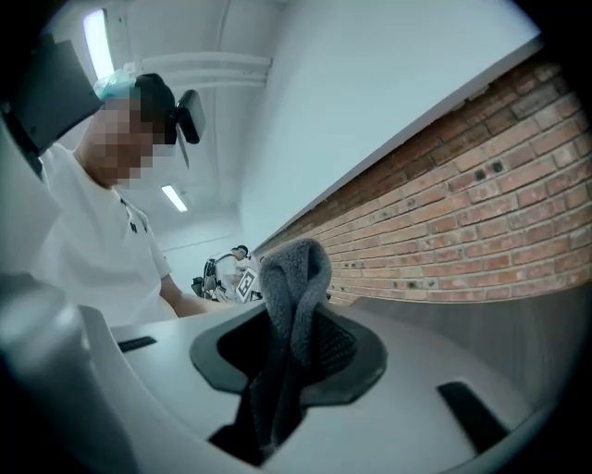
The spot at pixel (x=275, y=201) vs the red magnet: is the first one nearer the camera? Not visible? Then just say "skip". skip
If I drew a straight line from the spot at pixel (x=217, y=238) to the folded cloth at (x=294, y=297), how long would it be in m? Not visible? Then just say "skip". Somewhere around 4.31m.
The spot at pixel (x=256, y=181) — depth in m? Estimated at 1.80m.
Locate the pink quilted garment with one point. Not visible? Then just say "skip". skip
